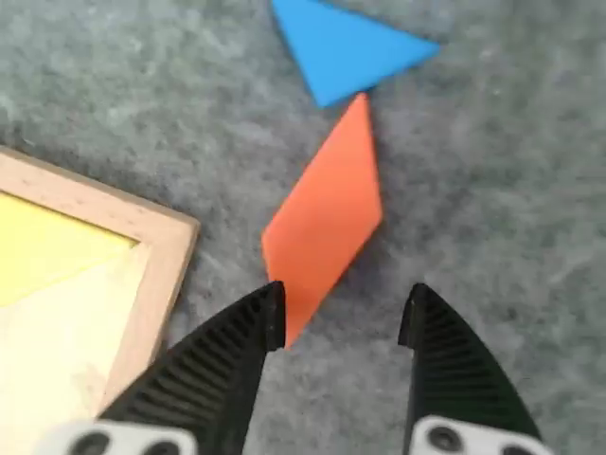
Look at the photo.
<question>Which is the more distant of the point at x=151, y=384 and the point at x=508, y=219?
[A] the point at x=151, y=384
[B] the point at x=508, y=219</question>
<answer>[B] the point at x=508, y=219</answer>
<question>Tell me the distance from the viewpoint to the light blue triangle seen at x=346, y=48.
[A] 193 millimetres
[B] 588 millimetres
[C] 337 millimetres
[D] 111 millimetres</question>
<answer>[D] 111 millimetres</answer>
<question>camera to the orange parallelogram seen at x=327, y=213 distance pls
[A] 194 millimetres
[B] 75 millimetres
[C] 120 millimetres</question>
<answer>[C] 120 millimetres</answer>
<question>What's the camera depth reading for the point at x=313, y=283?
[A] 124 millimetres
[B] 84 millimetres
[C] 38 millimetres
[D] 56 millimetres</question>
<answer>[A] 124 millimetres</answer>
<question>Estimate depth: the point at x=139, y=334.
[A] 85 millimetres
[B] 126 millimetres</question>
<answer>[B] 126 millimetres</answer>
